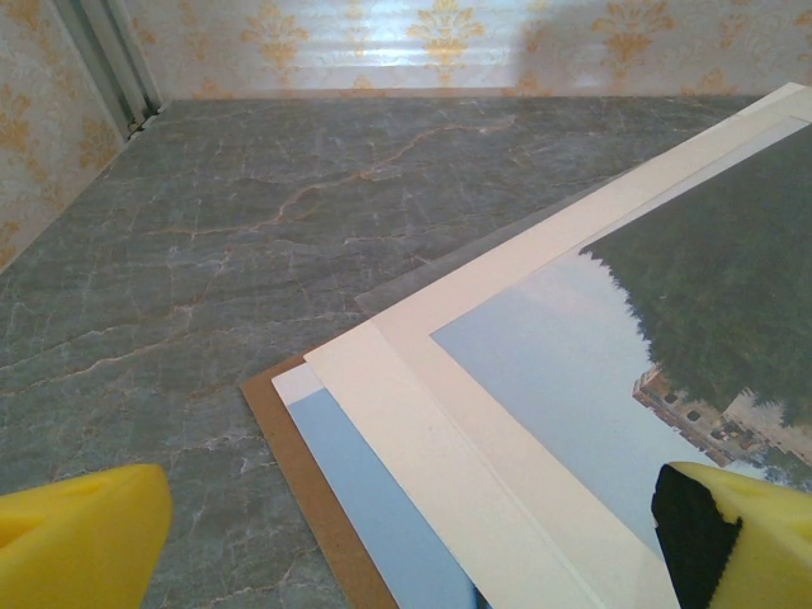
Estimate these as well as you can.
Q1. Is the brown backing board at (357, 574) on the left or right of the gripper as seen in the photo?
A1. Left.

Q2. State the up/down offset of the brown backing board at (357, 574) from the gripper's pointing line in the gripper frame.
A2. Down: 0.073 m.

Q3. How far ahead of your fingertips is the brown backing board at (357, 574), counting only the way the gripper faces?
A3. Roughly 0.035 m.

